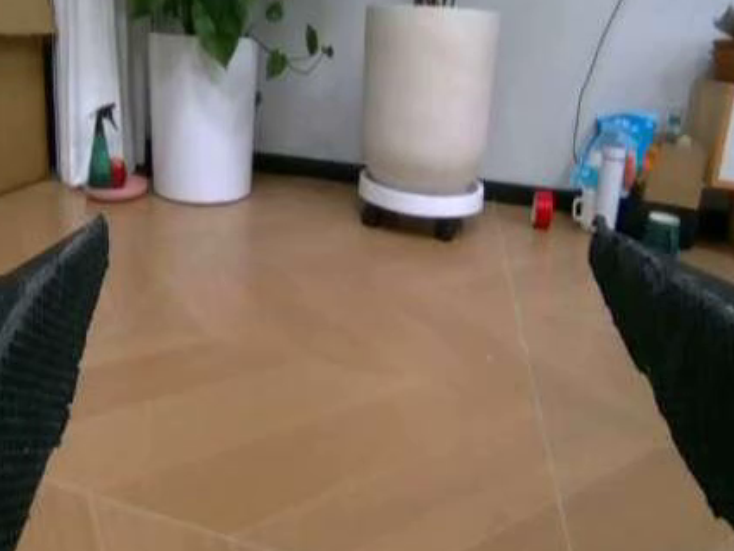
| pixel (240, 49) camera range | 1.74 meters |
| farthest of pixel (306, 201) and pixel (498, 270) | pixel (306, 201) |
| camera range to pixel (228, 455) | 0.82 meters |
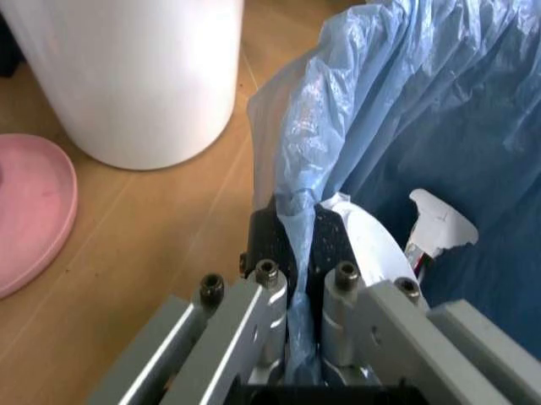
| pixel (171, 170) camera range | 0.49 meters |
| farthest of pixel (450, 121) and pixel (451, 197) | pixel (451, 197) |
| camera range to pixel (232, 45) | 0.44 meters |
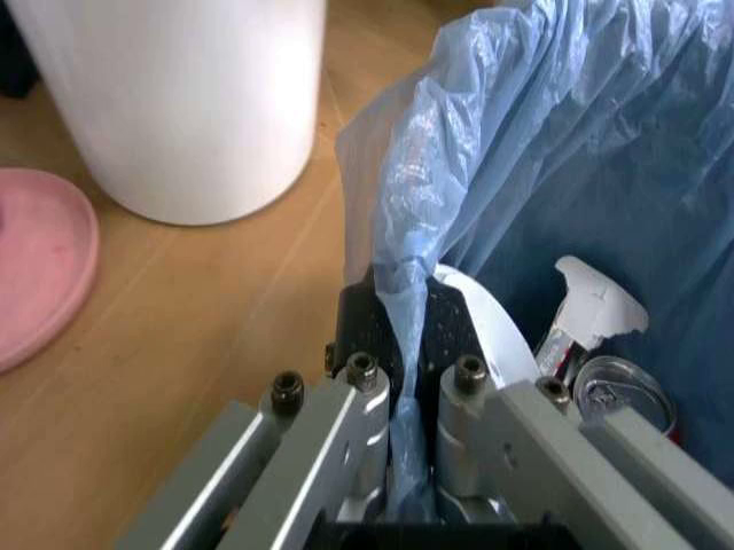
| pixel (426, 187) camera range | 0.10 meters |
| farthest of pixel (424, 378) and pixel (485, 305) | pixel (485, 305) |
| camera range to pixel (631, 28) | 0.14 meters |
